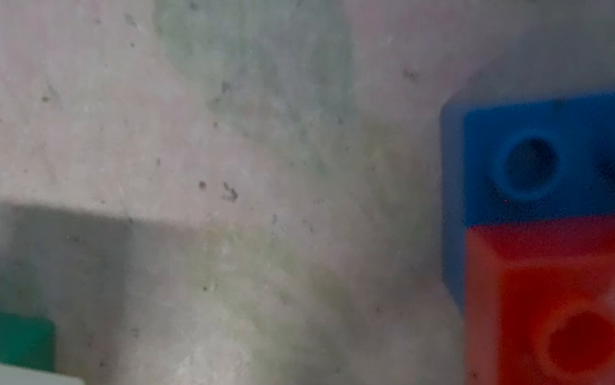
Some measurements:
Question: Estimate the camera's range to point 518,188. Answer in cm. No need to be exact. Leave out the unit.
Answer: 8

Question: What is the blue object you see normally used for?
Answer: It looks like a toy building brick, used for joining with other bricks to build things.

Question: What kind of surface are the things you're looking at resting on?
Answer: A pale, pinkish-grey, speckled flat surface

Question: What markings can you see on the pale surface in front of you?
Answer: It has small dark specks and faint, blurry greenish patches.

